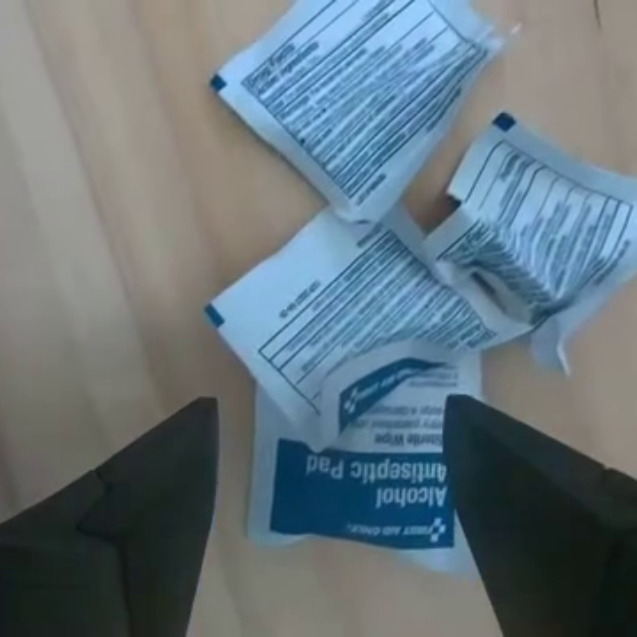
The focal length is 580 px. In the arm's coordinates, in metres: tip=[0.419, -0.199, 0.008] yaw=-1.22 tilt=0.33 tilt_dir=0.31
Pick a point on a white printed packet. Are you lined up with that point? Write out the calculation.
White printed packet: at (347, 87)
Spot straight below the gripper: (340, 418)
Gap right in the picture ≈ 0.002 m
Gap up in the picture ≈ 0.064 m
Picture right, in the arm's axes = (cos(yaw), sin(yaw)) = (cos(-1.22), sin(-1.22)) = (0.344, -0.939)
Picture up, in the arm's axes = (-sin(yaw), cos(yaw)) = (0.939, 0.344)
Move = gap right * picture right + gap up * picture up = 0.002 * (0.344, -0.939) + 0.064 * (0.939, 0.344) = (0.061, 0.020) m
Goal = tip + move = (0.419, -0.199) + (0.061, 0.020) = (0.480, -0.179) m
Distance to move = sqrt(0.061^2 + 0.020^2) = 0.064 m
Lined up (within 0.02 m)? 0.064 >= 0.02, so no
